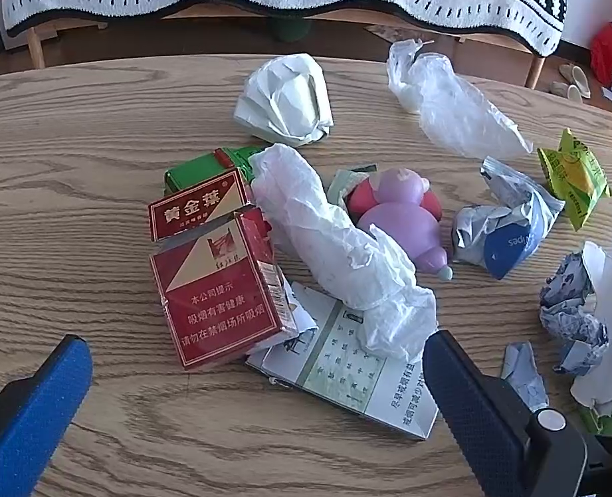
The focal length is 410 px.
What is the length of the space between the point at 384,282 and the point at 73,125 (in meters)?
0.299

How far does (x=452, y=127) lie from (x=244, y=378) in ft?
0.844

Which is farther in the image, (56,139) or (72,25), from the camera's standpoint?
(72,25)

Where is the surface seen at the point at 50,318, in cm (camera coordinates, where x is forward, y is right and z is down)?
(20.5, -14.9, 4.4)

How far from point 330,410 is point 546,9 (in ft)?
4.106

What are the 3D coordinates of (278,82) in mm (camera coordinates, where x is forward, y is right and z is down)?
(270, -18, -116)

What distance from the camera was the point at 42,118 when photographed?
12.45 inches

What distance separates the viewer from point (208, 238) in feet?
0.652

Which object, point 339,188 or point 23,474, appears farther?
point 339,188

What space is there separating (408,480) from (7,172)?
363 millimetres

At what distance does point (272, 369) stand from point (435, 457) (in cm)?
9.9

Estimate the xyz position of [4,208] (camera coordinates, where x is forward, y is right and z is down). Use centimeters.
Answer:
(24.8, -22.8, -2.7)

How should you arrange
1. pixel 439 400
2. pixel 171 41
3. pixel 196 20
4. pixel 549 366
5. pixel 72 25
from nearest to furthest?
1. pixel 439 400
2. pixel 549 366
3. pixel 72 25
4. pixel 171 41
5. pixel 196 20

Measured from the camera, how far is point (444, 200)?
0.983ft

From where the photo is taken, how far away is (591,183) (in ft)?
0.925

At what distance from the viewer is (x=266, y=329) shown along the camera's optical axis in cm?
18.0

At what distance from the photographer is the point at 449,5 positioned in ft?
2.923

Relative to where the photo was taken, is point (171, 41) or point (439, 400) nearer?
point (439, 400)

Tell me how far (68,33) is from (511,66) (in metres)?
1.963

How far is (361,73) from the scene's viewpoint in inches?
16.01

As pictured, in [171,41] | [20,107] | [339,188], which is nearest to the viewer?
[339,188]

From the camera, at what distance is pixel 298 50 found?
1.340 meters

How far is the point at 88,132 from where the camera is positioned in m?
0.307
